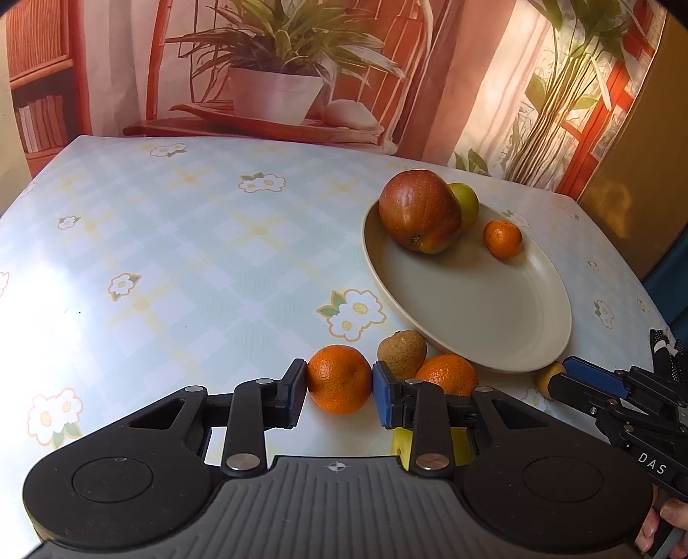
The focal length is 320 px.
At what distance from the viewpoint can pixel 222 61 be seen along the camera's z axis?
35.3 centimetres

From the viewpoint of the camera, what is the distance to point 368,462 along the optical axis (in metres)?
0.061

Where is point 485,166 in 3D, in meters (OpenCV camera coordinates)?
(0.291, -0.248, 0.551)

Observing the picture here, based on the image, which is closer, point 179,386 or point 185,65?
point 179,386

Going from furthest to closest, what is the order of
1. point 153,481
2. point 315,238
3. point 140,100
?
point 140,100 > point 315,238 > point 153,481

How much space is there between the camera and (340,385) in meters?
0.139

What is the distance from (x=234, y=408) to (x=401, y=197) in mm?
196

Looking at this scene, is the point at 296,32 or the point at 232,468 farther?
the point at 296,32

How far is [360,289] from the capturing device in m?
0.228

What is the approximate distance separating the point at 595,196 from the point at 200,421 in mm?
867

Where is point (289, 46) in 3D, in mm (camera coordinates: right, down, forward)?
(-67, -343, 350)

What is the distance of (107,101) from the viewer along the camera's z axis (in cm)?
34.7

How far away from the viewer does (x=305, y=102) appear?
1.376ft

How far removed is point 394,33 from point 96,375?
51.4 centimetres

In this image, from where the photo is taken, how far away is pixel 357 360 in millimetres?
147

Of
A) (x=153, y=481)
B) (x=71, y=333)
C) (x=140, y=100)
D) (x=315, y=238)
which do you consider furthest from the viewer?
(x=140, y=100)

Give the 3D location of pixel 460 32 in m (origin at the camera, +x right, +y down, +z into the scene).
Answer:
(0.185, -0.392, 0.338)

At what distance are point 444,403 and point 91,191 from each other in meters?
0.348

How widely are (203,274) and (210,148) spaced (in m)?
0.198

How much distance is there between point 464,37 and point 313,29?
229 mm

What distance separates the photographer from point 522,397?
0.194 metres

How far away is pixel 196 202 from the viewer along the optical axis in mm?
256

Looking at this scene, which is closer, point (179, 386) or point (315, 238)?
point (179, 386)
